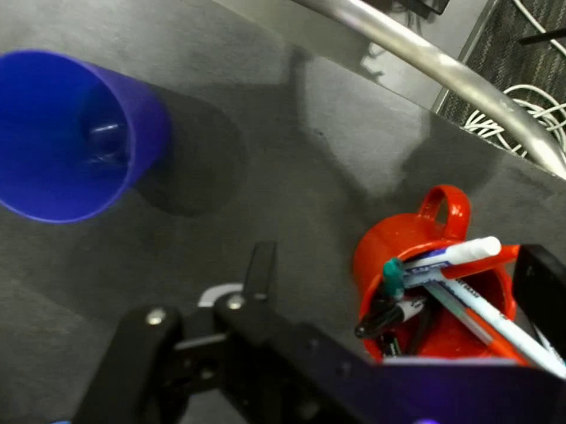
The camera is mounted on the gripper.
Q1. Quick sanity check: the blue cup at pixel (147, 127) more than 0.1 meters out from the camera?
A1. Yes.

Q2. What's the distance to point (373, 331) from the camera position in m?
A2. 0.231

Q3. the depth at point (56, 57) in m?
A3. 0.207

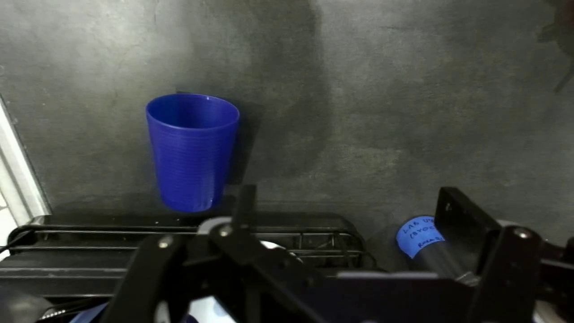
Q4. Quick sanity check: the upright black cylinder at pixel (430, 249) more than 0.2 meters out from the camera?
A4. Yes.

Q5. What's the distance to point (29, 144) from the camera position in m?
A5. 0.349

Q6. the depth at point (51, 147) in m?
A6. 0.351

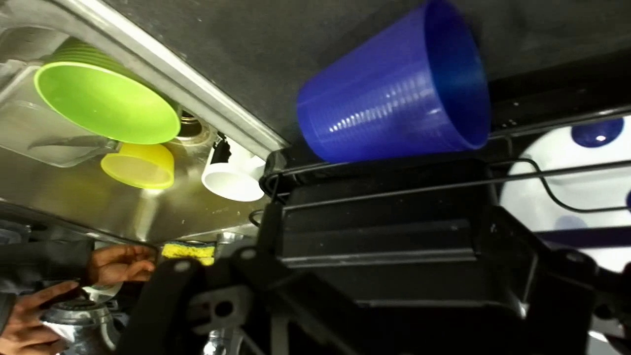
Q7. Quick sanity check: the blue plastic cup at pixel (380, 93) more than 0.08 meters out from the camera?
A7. Yes.

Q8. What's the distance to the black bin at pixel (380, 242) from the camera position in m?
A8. 0.209

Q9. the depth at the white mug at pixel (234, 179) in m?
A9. 0.489

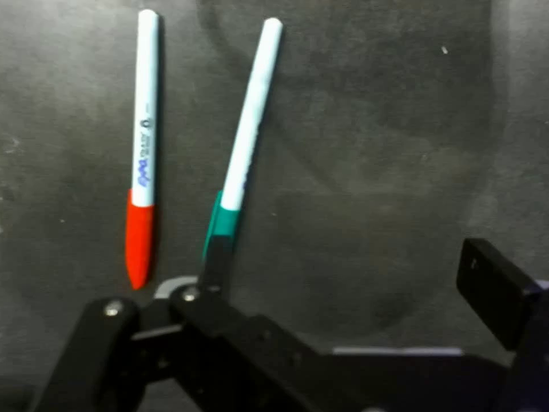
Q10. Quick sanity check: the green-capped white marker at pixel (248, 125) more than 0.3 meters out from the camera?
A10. No.

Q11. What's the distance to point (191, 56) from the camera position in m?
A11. 0.195

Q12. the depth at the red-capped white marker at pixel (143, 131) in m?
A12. 0.200

